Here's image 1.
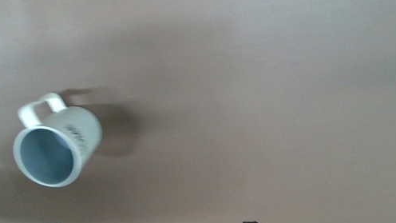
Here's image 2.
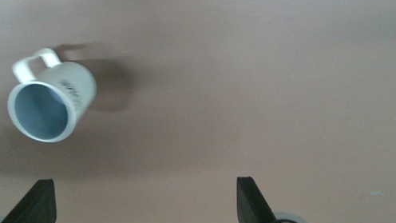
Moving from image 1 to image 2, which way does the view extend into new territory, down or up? Down.
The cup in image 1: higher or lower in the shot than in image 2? Lower.
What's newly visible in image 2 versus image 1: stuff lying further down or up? Down.
